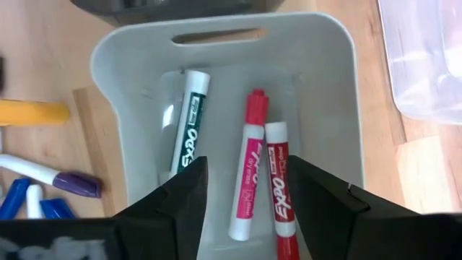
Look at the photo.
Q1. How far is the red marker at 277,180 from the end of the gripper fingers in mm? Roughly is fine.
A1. 86

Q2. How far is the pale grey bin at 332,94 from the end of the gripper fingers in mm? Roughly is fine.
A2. 78

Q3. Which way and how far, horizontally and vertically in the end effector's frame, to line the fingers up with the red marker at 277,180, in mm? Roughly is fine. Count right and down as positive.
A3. [27, 48]

